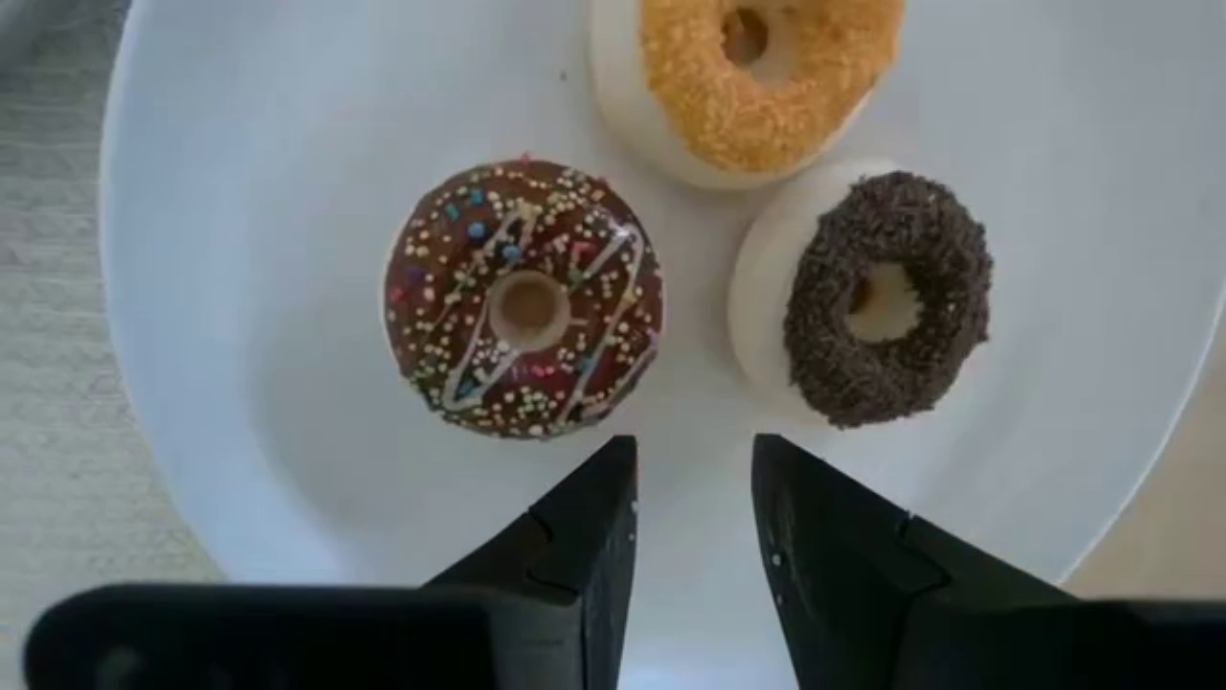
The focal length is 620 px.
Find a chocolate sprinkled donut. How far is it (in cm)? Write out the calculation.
Pixel: (527, 296)
Edge pixels: (523, 160), (523, 437)
Span in pixels = 437 - 160 = 277 px
Actual span: about 3.9 cm
Distance from the camera = focal length * actual span / span in pixels = 620 * 3.9 / 277 = 8.7 cm
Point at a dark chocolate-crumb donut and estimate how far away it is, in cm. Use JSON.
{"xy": [882, 296], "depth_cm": 11.4}
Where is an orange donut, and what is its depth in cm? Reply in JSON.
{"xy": [767, 68], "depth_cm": 9.2}
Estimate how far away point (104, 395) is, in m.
0.094
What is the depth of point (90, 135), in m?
0.085
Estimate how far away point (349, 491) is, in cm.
11.3
